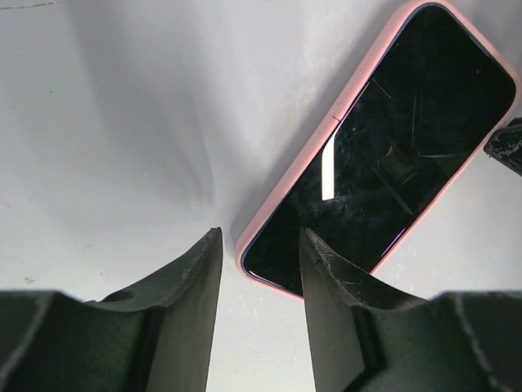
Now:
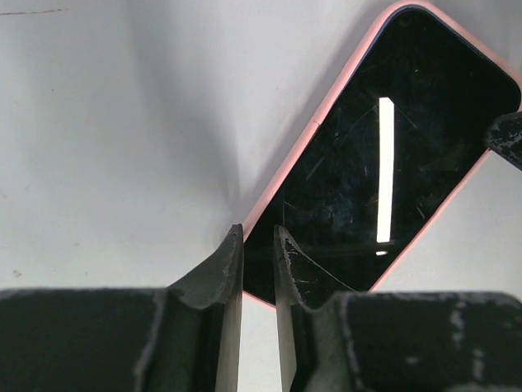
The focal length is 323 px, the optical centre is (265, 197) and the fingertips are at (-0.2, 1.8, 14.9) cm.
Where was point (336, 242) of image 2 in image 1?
[346, 229]
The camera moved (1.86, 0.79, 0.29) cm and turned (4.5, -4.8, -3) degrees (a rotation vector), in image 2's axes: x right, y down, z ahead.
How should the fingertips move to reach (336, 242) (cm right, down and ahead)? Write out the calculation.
Match in image 1: (346, 229)
Lens distortion: small
With the camera's turn undone = (346, 229) rotated by (-4.5, 4.8, 3) degrees = (374, 261)
Shift in x = 374 − 336 = 38 px
Pixels from centre = 374 − 265 = 109 px
Depth = (focal length × move right − pixels from centre × move ahead) / shift = (323 × 1.86 − 109 × 0.29) / 38 = (600.78 − 31.61) / 38 = 569.17 / 38 = 15.0 cm
Right of the camera = (x − centre x) × depth / focal length = (336 − 265) × 15.0 / 323 = 3.3 cm
Down from the camera = (y − centre y) × depth / focal length = (242 − 197) × 15.0 / 323 = 2.1 cm
From the fingertips = (right, down, depth) − fingertips = (3.3, 2.1, 15.0) − (-0.2, 1.8, 14.9) = (3.5, 0.3, 0.1) cm
Is that point where the fingertips would close? maybe
